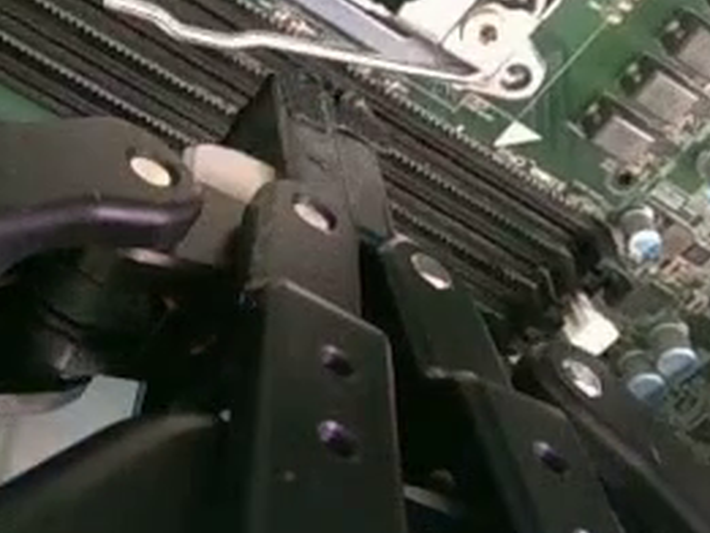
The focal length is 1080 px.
depth to the spot at pixel (x=175, y=528)	0.076 meters
closer one (the spot at pixel (x=662, y=58), the spot at pixel (x=178, y=425))	The spot at pixel (x=178, y=425)
the spot at pixel (x=316, y=384) camera range	0.089 meters
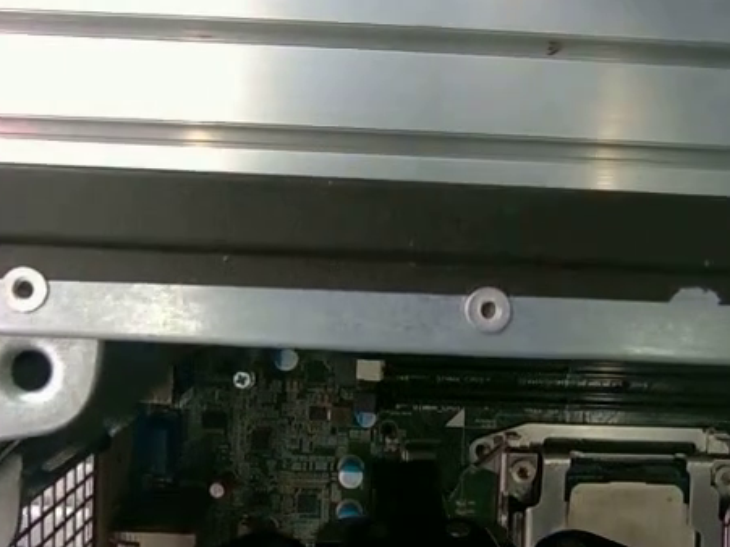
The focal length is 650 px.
depth to the spot at pixel (x=212, y=284)	0.069 meters
closer one (the spot at pixel (x=518, y=426), the spot at pixel (x=544, y=340))	The spot at pixel (x=544, y=340)
the spot at pixel (x=549, y=306) camera range	0.070 meters
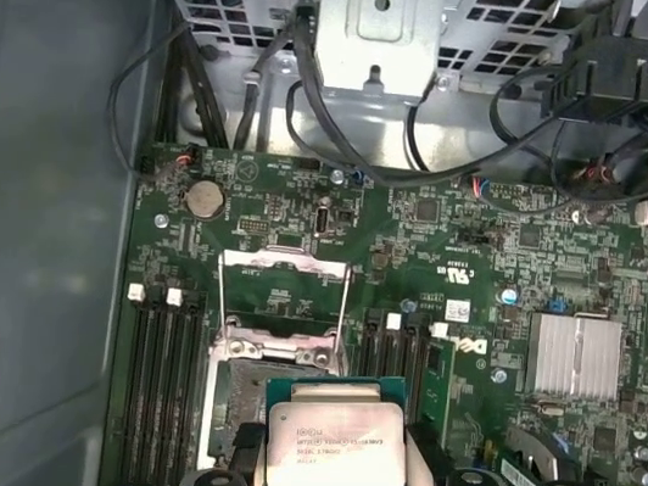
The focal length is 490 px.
depth to the spot at pixel (x=647, y=330)	0.268 meters
closer one (the spot at pixel (x=208, y=336), the spot at pixel (x=525, y=14))	The spot at pixel (x=525, y=14)
the spot at pixel (x=373, y=227) camera range	0.269 meters
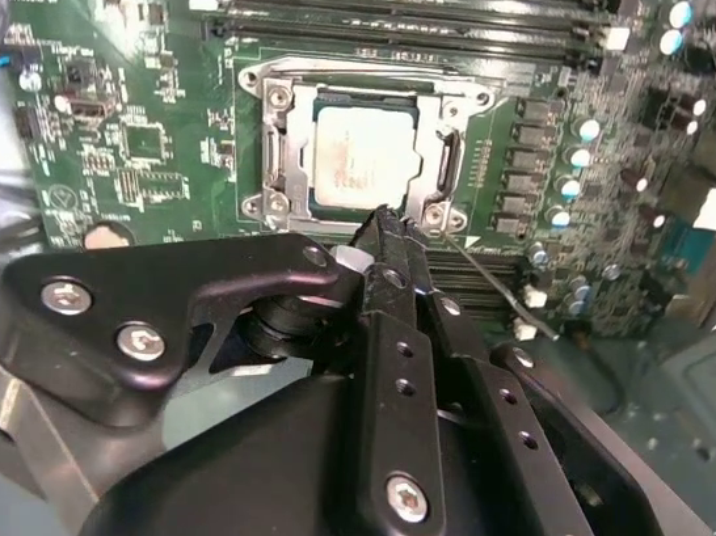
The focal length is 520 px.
depth to the spot at pixel (x=471, y=478)	0.079 meters
closer one (the spot at pixel (x=464, y=514), the spot at pixel (x=559, y=47))	The spot at pixel (x=464, y=514)
the spot at pixel (x=240, y=168) camera range	0.226 meters
